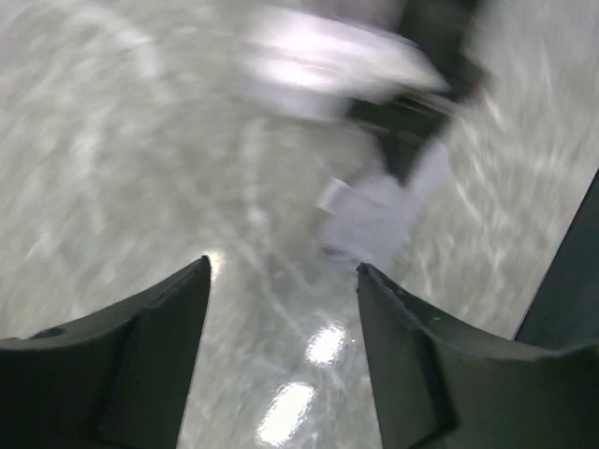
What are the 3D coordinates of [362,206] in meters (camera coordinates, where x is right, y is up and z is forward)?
(0.054, 0.017, 0.307)

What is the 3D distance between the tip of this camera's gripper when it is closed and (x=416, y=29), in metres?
0.140

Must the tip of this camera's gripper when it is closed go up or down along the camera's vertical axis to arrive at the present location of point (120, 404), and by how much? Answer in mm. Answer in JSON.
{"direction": "down", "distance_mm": 20}

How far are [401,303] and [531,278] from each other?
1.039ft

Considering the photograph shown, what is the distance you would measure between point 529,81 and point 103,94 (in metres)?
0.417

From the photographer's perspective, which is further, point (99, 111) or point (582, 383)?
point (99, 111)

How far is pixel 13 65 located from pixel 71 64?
48 mm

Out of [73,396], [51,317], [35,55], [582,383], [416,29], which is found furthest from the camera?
[35,55]

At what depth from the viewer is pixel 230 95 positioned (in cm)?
33.8

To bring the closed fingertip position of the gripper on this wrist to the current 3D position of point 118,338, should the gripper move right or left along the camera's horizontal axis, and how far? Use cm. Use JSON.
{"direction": "left", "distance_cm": 3.2}

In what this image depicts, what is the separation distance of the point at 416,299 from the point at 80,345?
8.2 centimetres

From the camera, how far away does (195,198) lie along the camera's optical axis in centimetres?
32.3

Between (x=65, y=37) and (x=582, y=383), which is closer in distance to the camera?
(x=582, y=383)

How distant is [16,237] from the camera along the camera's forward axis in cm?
30.3

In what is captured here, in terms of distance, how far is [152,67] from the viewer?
33.3 cm

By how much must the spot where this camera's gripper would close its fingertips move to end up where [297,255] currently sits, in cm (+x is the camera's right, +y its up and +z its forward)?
(0.5, -0.8, 17.7)

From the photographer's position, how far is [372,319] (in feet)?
0.411

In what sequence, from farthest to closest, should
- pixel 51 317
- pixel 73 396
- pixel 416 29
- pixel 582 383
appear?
pixel 51 317, pixel 416 29, pixel 73 396, pixel 582 383

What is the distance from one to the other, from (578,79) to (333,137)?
0.897 ft

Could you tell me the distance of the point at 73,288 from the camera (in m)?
0.303

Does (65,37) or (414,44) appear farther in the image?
(65,37)

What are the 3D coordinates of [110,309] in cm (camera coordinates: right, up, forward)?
(-4.7, -2.1, 9.2)

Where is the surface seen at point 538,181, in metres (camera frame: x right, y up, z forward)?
(0.239, 0.045, 0.361)

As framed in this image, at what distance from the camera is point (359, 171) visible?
342mm

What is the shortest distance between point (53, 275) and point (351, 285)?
0.830 ft

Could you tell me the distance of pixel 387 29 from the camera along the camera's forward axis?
0.193m

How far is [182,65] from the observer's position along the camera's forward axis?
13.25 inches
